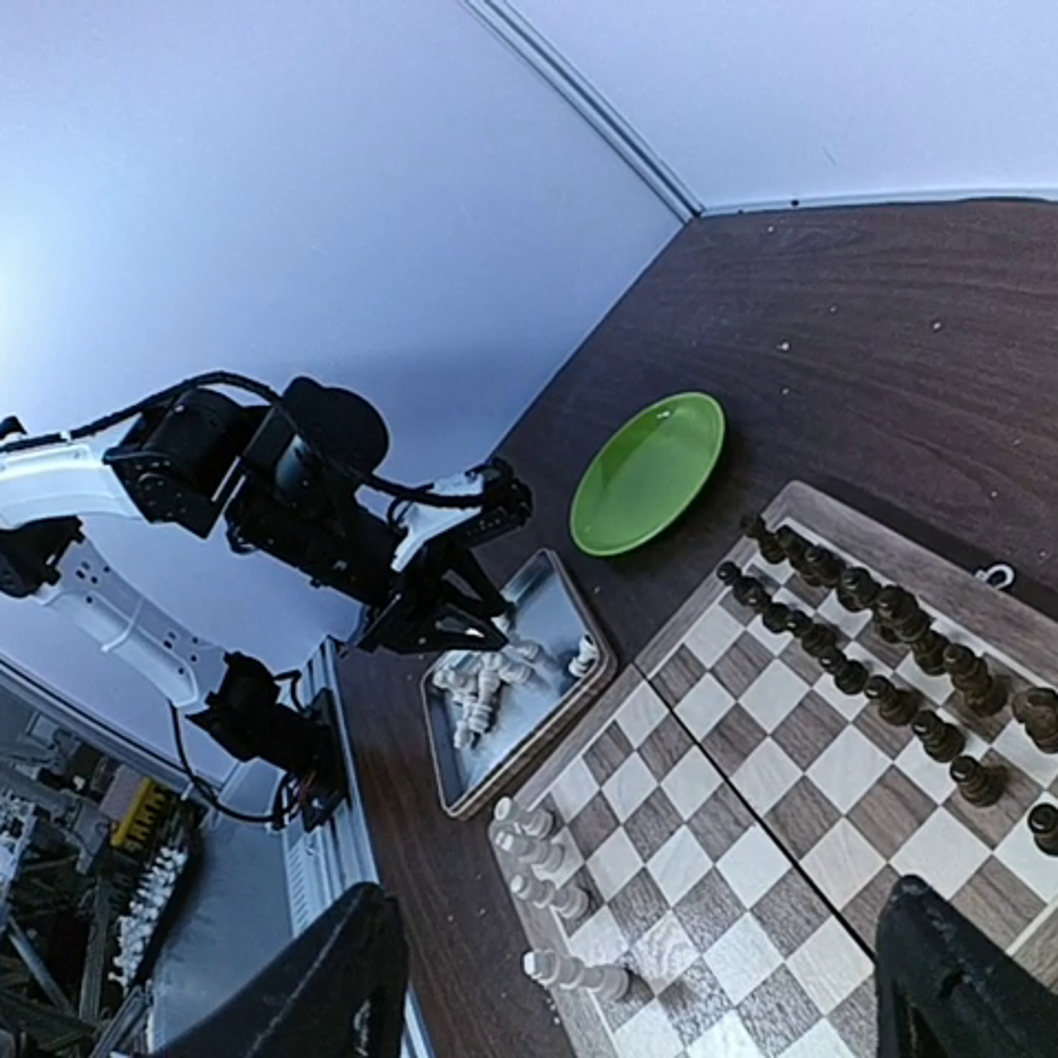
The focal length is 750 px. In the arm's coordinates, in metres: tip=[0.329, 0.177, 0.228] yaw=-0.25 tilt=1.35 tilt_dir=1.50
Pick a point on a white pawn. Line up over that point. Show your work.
White pawn: at (565, 902)
Spot straight below the gripper: (1017, 1032)
Error right in the picture: about -0.193 m
Error up in the picture: about 0.106 m
Picture right, in the arm's axes = (cos(yaw), sin(yaw)) = (cos(-0.25), sin(-0.25)) = (0.969, -0.247)
Picture up, in the arm's axes = (-sin(yaw), cos(yaw)) = (0.247, 0.969)
Move = error right * picture right + error up * picture up = -0.193 * (0.969, -0.247) + 0.106 * (0.247, 0.969) = (-0.161, 0.150) m
Target = tip + move = (0.329, 0.177) + (-0.161, 0.150) = (0.168, 0.327) m
Length of the move = sqrt((-0.161)^2 + 0.150^2) = 0.220 m
Lined up to begin with (within 0.02 m)? 0.220 >= 0.02, so no
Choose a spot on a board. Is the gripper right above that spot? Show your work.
Board: at (741, 810)
Spot straight below the gripper: (1017, 1032)
Error right in the picture: about -0.090 m
Error up in the picture: about 0.127 m
Picture right, in the arm's axes = (cos(yaw), sin(yaw)) = (cos(-0.25), sin(-0.25)) = (0.969, -0.247)
Picture up, in the arm's axes = (-sin(yaw), cos(yaw)) = (0.247, 0.969)
Move = error right * picture right + error up * picture up = -0.090 * (0.969, -0.247) + 0.127 * (0.247, 0.969) = (-0.056, 0.145) m
Target = tip + move = (0.329, 0.177) + (-0.056, 0.145) = (0.273, 0.322) m
Length of the move = sqrt((-0.056)^2 + 0.145^2) = 0.155 m
Lined up (within 0.02 m)? 0.155 >= 0.02, so no
